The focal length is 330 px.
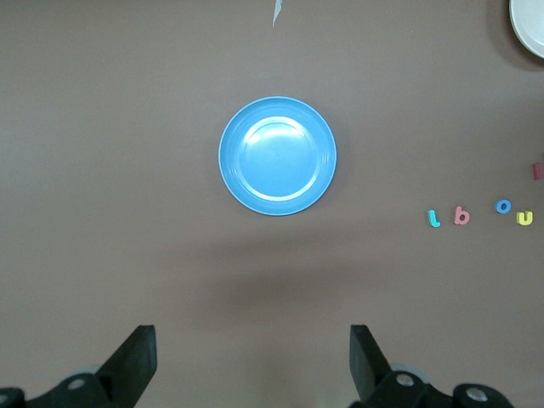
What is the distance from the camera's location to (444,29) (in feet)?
1.77

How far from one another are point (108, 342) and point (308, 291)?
0.40 meters

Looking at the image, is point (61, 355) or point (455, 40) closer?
point (455, 40)

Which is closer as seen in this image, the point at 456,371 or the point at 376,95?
the point at 376,95

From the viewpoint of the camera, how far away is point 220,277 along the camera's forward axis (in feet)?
1.99

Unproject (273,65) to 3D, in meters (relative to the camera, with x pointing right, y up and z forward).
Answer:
(-0.002, 0.238, 0.551)

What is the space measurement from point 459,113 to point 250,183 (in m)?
0.38

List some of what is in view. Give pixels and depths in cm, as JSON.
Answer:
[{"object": "blue plate", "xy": [277, 155], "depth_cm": 56.7}]

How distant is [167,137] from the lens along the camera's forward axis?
0.57 m

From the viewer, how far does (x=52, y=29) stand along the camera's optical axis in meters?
0.55

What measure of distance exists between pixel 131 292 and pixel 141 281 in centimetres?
3.0

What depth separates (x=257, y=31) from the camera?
21.38 inches

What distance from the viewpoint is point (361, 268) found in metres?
0.60

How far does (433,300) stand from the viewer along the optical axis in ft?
1.99

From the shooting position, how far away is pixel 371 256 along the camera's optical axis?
0.60 metres

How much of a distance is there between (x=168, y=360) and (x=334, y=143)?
1.676 ft

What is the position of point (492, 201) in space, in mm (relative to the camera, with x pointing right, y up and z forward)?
(387, 12, 580)
